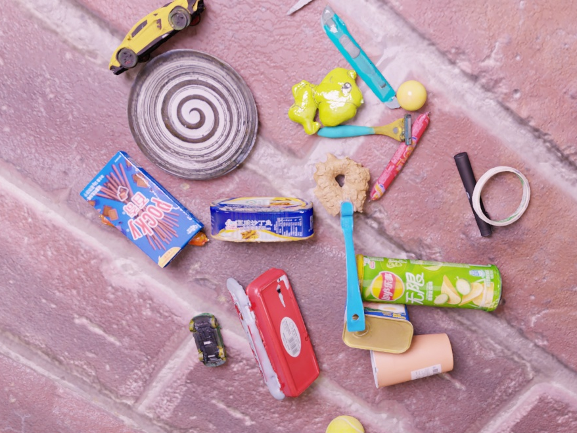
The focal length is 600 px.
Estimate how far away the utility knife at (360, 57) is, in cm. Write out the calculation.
Edges: (323, 9), (397, 108)
True span across the view: about 16.5 cm
Span in pixels = sqrt((397 - 323)^2 + (108 - 9)^2) = 124 px
Depth = focal length * true span / span in pixels = 600 * 16.5 / 124 = 79.8 cm
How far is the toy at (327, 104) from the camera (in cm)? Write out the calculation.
Edges: (288, 115), (359, 88)
True span across the view: about 10.4 cm
Span in pixels = sqrt((359 - 288)^2 + (115 - 88)^2) = 76 px
Depth = focal length * true span / span in pixels = 600 * 10.4 / 76 = 82.1 cm
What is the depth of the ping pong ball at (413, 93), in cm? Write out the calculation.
Edges: (411, 79), (411, 111)
True span across the view: about 4.3 cm
Span in pixels = 111 - 79 = 32 px
Depth = focal length * true span / span in pixels = 600 * 4.3 / 32 = 80.6 cm
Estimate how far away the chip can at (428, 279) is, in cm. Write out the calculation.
Edges: (357, 276), (501, 288)
True span across the view: about 21.6 cm
Span in pixels = sqrt((501 - 357)^2 + (288 - 276)^2) = 144 px
Depth = focal length * true span / span in pixels = 600 * 21.6 / 144 = 90.0 cm
